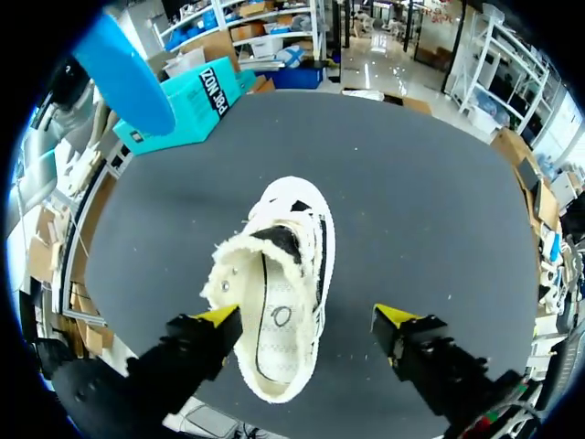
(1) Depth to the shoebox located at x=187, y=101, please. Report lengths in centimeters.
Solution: 26.3 centimeters
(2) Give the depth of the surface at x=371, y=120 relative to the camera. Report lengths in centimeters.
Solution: 34.2 centimeters
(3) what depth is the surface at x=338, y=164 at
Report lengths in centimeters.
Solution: 29.6 centimeters
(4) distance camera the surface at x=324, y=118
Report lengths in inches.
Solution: 13.8 inches
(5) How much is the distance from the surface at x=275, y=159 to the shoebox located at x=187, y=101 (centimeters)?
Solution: 23.4 centimeters
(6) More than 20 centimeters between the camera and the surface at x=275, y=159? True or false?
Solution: true
